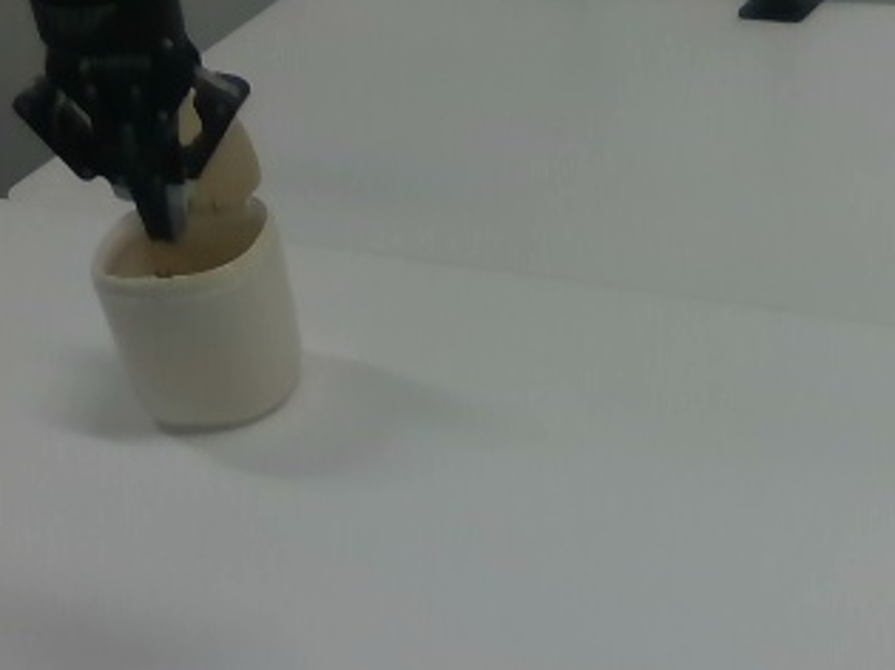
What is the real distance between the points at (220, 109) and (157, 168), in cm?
5.9
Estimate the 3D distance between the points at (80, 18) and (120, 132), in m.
0.090
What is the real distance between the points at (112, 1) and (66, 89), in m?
0.081
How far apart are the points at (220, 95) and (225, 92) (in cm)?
0.3
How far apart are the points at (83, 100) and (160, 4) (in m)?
0.074
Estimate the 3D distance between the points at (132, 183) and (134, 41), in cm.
10.0
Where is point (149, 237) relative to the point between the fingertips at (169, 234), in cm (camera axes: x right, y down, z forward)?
-0.9, 0.2, -1.0
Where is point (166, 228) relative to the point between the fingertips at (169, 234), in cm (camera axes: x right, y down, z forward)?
0.2, -0.2, -1.6
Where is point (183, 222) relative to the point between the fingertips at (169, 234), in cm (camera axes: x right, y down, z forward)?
1.1, -0.5, -1.5
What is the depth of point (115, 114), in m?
0.935
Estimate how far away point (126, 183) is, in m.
0.959
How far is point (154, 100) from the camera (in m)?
0.924
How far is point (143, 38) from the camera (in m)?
0.887
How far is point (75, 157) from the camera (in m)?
0.955
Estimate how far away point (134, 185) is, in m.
0.965
